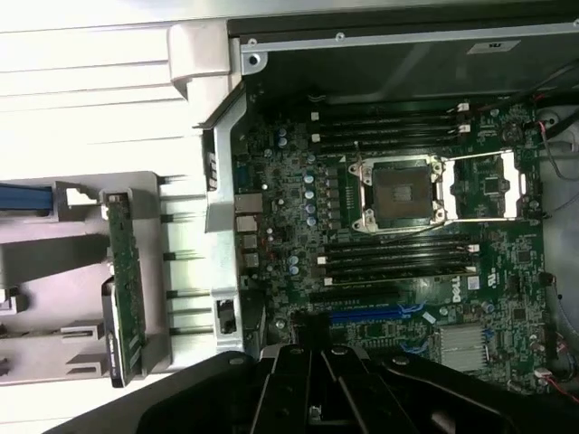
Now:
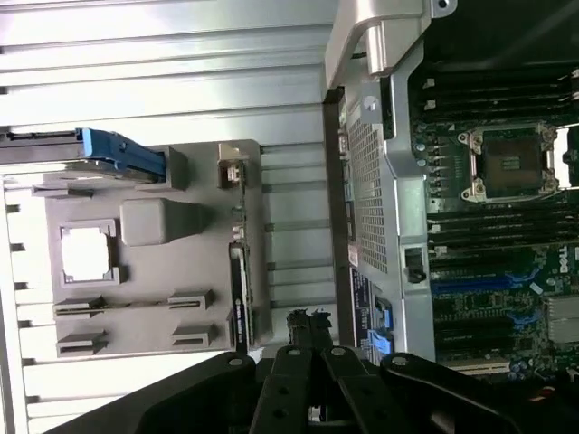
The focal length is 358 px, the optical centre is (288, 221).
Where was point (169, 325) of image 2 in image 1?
[65, 354]
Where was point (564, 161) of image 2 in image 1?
[451, 193]
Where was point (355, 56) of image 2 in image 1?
hidden
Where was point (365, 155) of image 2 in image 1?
hidden
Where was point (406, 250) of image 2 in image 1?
[218, 301]
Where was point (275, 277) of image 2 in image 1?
[174, 304]
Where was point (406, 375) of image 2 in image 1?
on the gripper
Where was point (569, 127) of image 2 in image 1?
[455, 160]
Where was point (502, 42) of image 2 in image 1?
[374, 80]
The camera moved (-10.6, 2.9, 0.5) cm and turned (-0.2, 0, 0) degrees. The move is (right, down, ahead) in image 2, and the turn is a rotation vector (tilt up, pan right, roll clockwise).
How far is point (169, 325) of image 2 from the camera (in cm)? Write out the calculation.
In image 1: (65, 354)
Lens distortion: small
With the camera's turn undone = (65, 354) rotated by (0.2, 0, 0) degrees = (65, 353)
Disparity in x = 65 - 169 = -104 px
Pixels from centre = 65 - 288 = -223 px
Depth = (focal length · move right - pixels from centre · move ahead) / disparity = (358 · (-10.6) - (-223) · 0.5) / (-104) = (-3794.8 - (-111.5)) / (-104) = -3683.3 / (-104) = 35.4 cm
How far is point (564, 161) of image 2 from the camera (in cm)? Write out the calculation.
In image 1: (451, 193)
Lens distortion: small
With the camera's turn undone = (451, 193) rotated by (0.2, 0, 0) degrees = (451, 192)
Disparity in x = 451 - 564 = -113 px
Pixels from centre = 451 - 288 = 163 px
Depth = (focal length · move right - pixels from centre · move ahead) / disparity = (358 · (-10.6) - 163 · 0.5) / (-113) = (-3794.8 - 81.5) / (-113) = -3876.3 / (-113) = 34.3 cm
